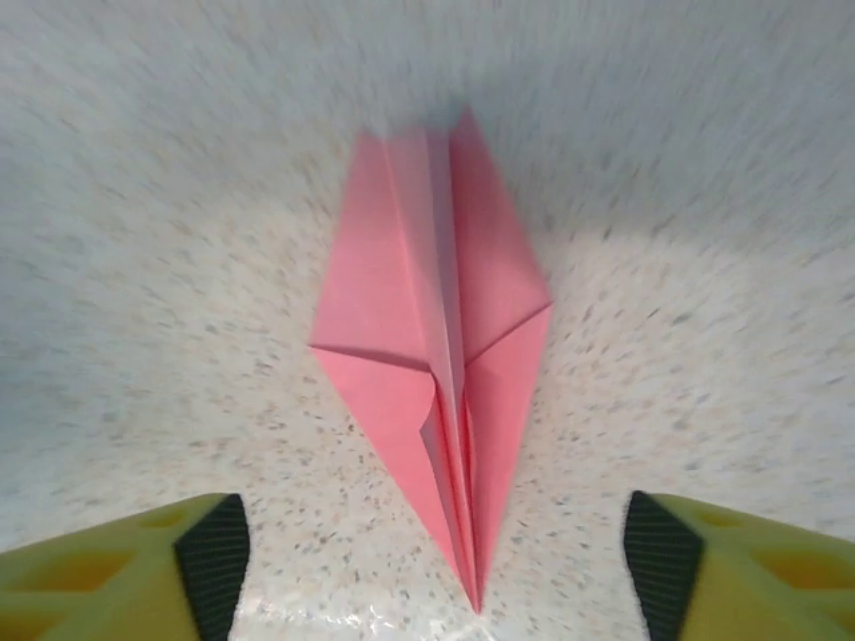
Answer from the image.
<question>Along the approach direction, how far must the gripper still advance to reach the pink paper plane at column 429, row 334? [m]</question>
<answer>0.125 m</answer>
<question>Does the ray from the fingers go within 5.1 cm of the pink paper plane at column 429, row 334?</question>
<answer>yes</answer>
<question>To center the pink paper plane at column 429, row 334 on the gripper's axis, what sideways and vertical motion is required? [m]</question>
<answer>left: 0.002 m, then down: 0.027 m</answer>
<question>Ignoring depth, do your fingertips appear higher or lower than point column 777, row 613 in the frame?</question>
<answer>higher</answer>
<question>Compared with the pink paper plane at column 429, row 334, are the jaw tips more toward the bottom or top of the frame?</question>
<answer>bottom</answer>
